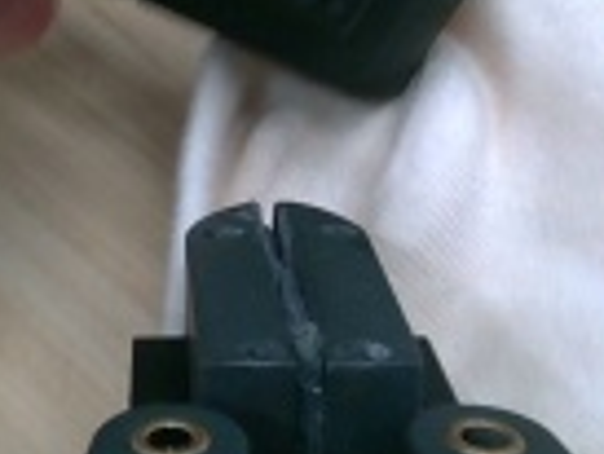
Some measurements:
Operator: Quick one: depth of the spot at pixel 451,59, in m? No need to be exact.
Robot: Looks like 0.13 meters.
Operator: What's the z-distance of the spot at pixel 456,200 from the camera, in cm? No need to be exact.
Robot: Approximately 12 centimeters.
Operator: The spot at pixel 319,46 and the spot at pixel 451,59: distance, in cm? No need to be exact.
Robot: About 3 centimeters apart.
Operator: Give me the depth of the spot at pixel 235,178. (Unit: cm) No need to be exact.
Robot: Around 13 centimeters.
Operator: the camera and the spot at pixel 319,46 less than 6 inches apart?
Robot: Yep
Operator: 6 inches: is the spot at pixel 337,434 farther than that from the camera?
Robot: Nope
